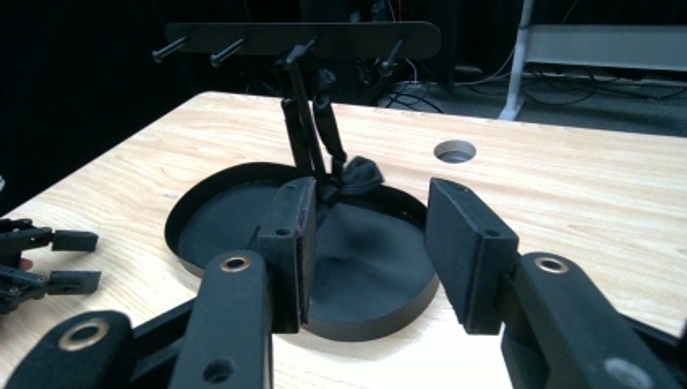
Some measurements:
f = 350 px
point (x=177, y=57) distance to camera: 128.1 cm
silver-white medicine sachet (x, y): no silver-white medicine sachet visible
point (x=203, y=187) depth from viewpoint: 42.3 cm
